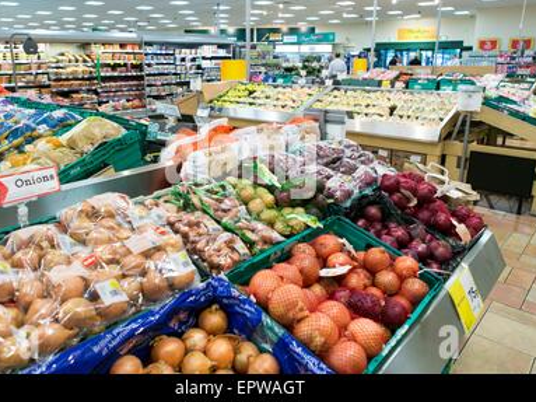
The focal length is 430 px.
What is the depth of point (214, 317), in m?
1.210
